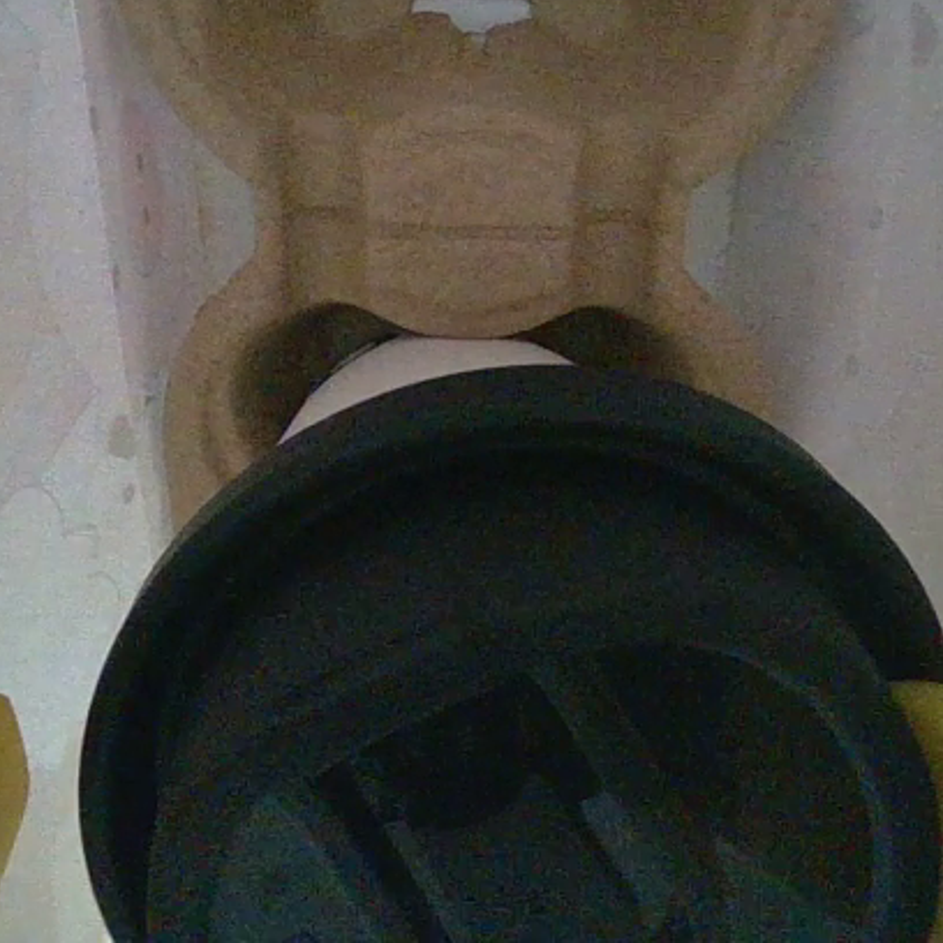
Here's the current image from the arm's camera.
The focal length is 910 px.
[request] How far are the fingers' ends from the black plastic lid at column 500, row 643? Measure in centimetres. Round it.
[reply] Around 2 centimetres.
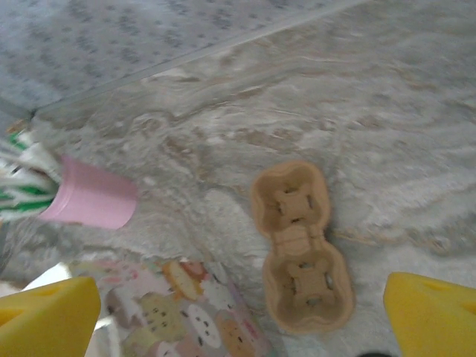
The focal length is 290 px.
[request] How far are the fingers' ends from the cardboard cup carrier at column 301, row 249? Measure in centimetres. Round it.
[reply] Around 29 centimetres.
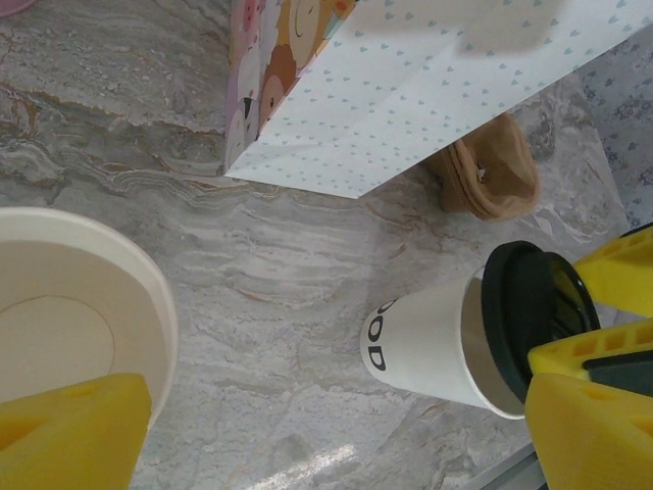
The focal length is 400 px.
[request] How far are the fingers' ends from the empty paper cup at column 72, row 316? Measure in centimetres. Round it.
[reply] Around 18 centimetres.
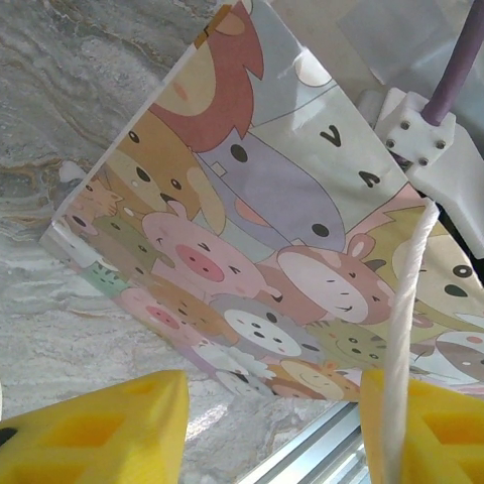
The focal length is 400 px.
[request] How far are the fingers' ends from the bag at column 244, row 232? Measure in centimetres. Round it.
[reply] Around 8 centimetres.
